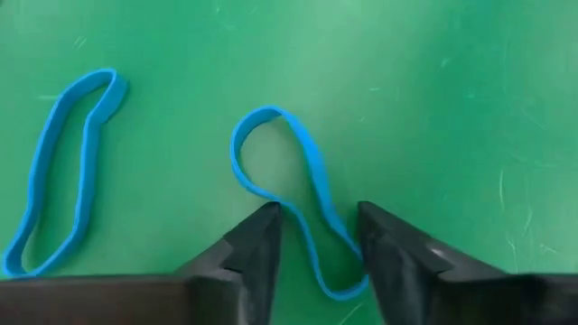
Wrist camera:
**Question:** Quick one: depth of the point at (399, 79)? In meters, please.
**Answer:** 0.118m.

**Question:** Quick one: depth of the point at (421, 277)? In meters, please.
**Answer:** 0.063m.

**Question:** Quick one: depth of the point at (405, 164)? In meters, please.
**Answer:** 0.111m.

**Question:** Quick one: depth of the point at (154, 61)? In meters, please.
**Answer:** 0.118m.

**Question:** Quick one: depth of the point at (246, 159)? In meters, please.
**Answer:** 0.111m.

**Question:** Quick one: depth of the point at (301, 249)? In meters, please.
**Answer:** 0.105m.

